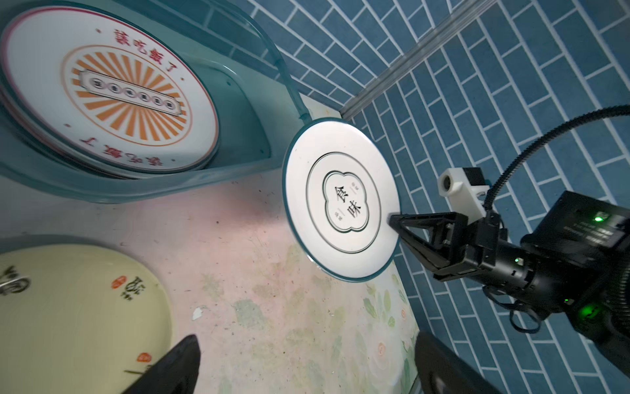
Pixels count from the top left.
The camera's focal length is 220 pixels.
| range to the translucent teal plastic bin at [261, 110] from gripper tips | 16.7in |
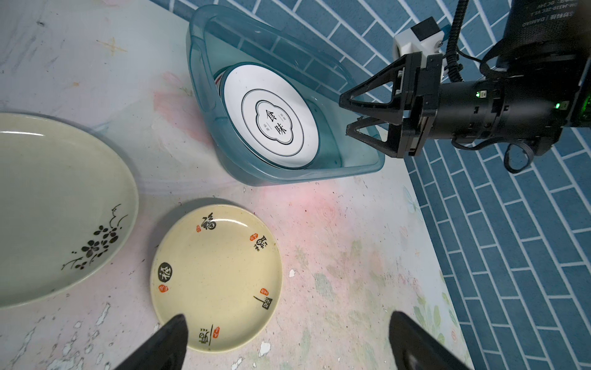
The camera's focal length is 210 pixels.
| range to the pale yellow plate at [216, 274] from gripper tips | 7.0in |
